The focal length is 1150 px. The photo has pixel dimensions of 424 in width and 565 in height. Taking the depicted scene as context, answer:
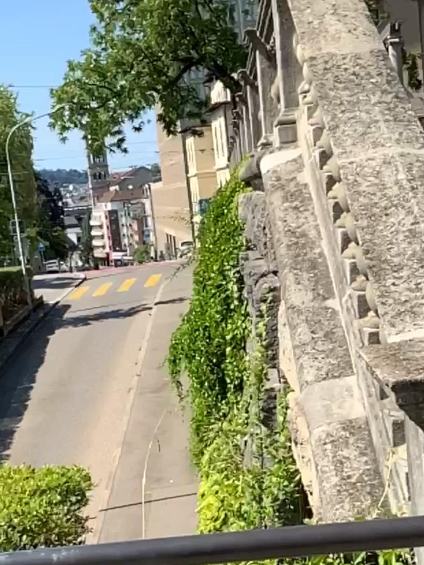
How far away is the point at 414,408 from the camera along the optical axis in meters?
2.71

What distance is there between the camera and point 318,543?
1.52 metres

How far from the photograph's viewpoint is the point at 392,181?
12.6 feet

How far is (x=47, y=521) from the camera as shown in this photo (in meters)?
2.97
